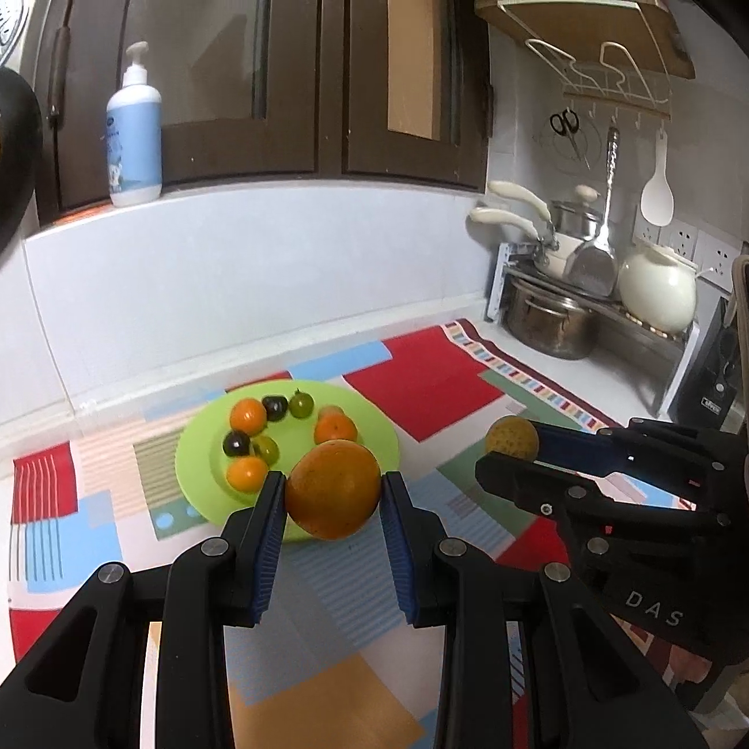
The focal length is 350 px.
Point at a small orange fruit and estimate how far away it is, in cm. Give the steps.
Position in the image: (335, 484)
Opposite edges: (302, 527), (366, 449)
Span in pixels = √((366 - 302)² + (527 - 449)²) = 101 px
Actual span ≈ 3.3 cm
Depth = focal length · actual span / span in pixels = 350 · 3.3 / 101 = 11.4 cm
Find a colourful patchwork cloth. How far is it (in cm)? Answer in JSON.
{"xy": [332, 669], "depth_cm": 18.1}
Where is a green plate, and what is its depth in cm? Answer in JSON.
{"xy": [200, 464], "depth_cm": 31.7}
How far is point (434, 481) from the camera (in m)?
0.324
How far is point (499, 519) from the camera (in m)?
0.282
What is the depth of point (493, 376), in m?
0.486
